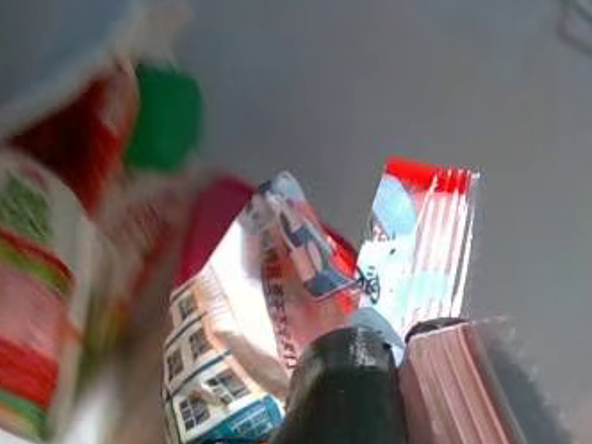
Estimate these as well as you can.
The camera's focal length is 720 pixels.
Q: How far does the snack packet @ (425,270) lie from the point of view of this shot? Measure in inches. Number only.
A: 4.6
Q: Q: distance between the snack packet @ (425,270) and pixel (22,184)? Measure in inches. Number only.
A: 3.9
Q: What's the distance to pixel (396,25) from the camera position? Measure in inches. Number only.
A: 9.5
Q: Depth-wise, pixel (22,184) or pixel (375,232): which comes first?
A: pixel (375,232)
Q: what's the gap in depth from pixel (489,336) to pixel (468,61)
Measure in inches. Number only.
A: 6.8
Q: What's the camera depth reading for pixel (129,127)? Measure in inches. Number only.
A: 6.7
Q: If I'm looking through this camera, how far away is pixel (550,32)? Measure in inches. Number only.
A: 9.5
